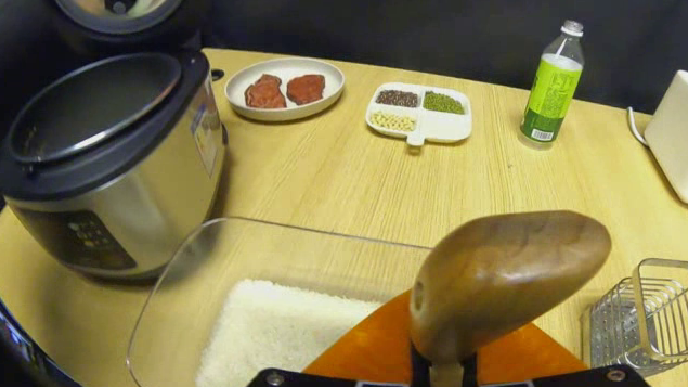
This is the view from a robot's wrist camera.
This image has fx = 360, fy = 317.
Q: I want to know how far point <363, 382> is from the camera. (in cm) Number only.
A: 8.0
Q: how far point <158, 101> from point <563, 129>
(in cm) Number only.
A: 57.1
Q: Which has the larger distance to the camera, point <311, 176> or point <533, 63>?
A: point <533, 63>
